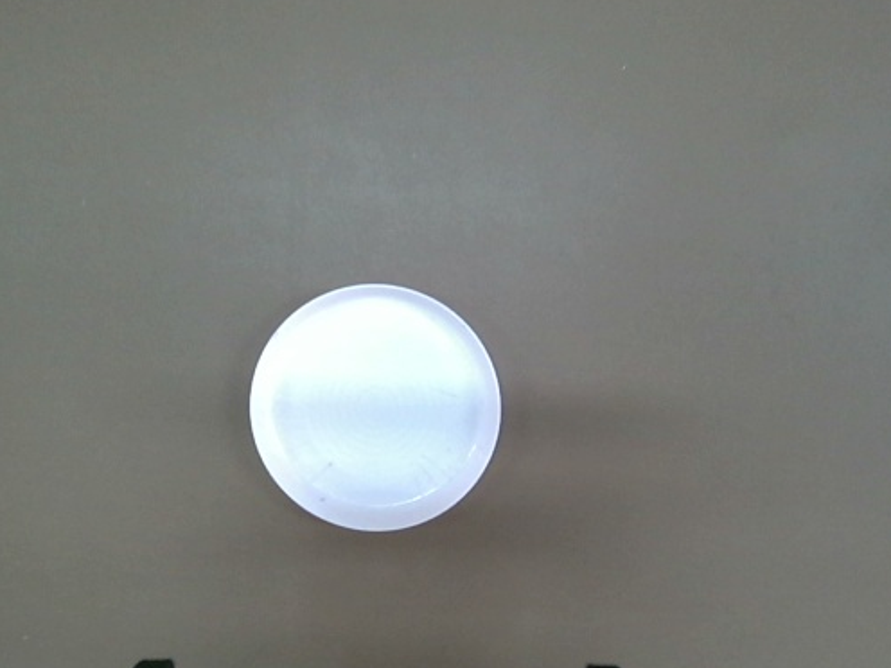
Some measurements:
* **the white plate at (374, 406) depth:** 0.530 metres
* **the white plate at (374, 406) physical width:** 0.184 metres
